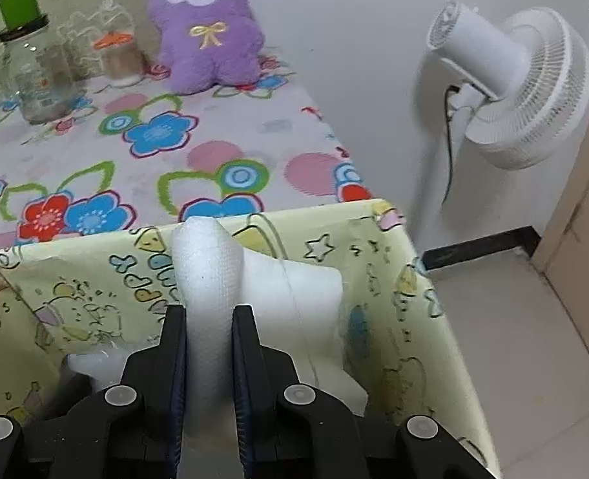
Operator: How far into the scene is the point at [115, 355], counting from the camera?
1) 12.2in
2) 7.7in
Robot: 2
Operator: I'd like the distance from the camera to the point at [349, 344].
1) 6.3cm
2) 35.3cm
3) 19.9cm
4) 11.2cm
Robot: 3
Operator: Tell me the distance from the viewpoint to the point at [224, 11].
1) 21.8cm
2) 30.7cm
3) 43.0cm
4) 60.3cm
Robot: 3
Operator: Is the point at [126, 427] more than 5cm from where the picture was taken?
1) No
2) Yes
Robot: 2
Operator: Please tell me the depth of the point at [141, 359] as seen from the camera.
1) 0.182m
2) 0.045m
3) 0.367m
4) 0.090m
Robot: 4
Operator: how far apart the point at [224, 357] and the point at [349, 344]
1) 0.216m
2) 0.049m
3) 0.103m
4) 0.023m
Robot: 3
